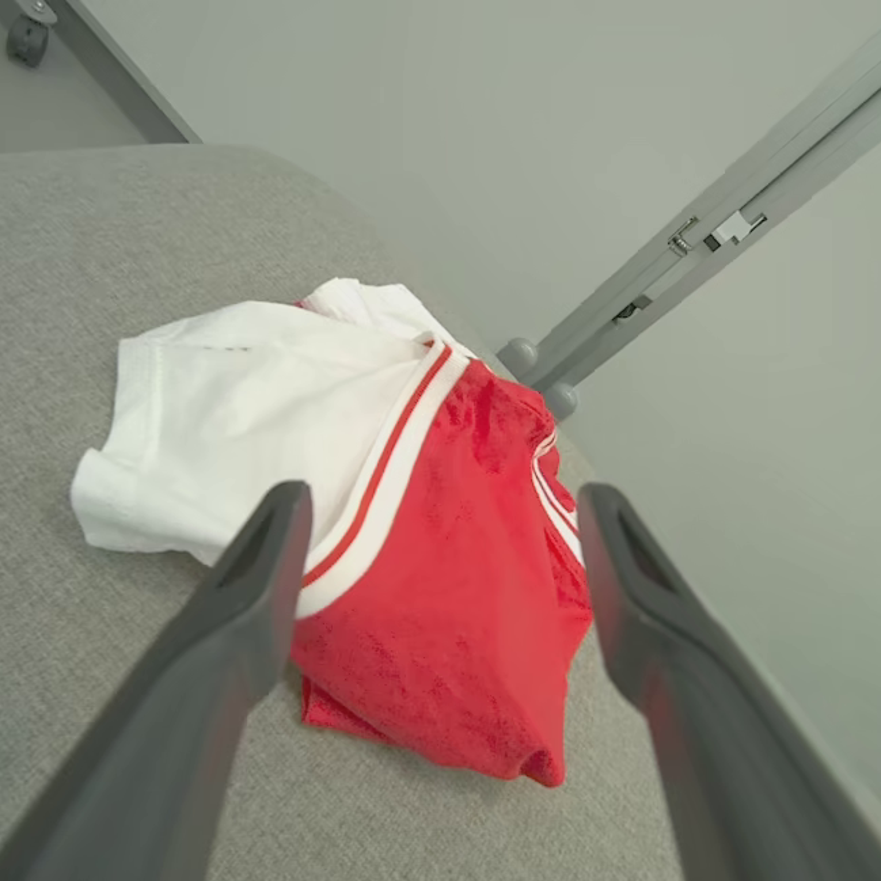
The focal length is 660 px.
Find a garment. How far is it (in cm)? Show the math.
Location: (327, 391)
Edges: (145, 334), (565, 675)
Span in the image = sqrt((565 - 145)^2 + (675 - 334)^2) = 541 px
Actual span ≈ 17.7 cm
Depth = focal length * actual span / span in the image = 660 * 17.7 / 541 = 21.6 cm
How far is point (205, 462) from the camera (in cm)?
18.3
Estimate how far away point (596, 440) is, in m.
0.727
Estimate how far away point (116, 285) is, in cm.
24.7
